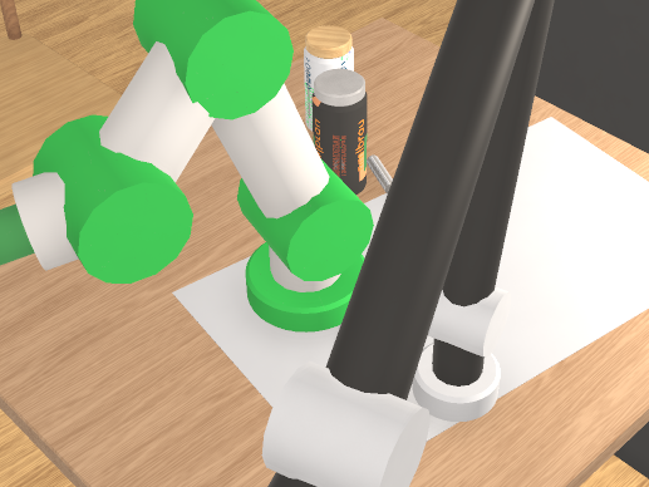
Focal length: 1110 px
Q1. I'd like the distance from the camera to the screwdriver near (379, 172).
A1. roughly 1323 millimetres

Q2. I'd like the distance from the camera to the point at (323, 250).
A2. roughly 1086 millimetres

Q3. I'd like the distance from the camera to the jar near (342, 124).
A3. roughly 1233 millimetres

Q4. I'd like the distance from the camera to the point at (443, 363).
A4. roughly 1031 millimetres

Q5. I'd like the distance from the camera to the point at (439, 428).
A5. roughly 1049 millimetres

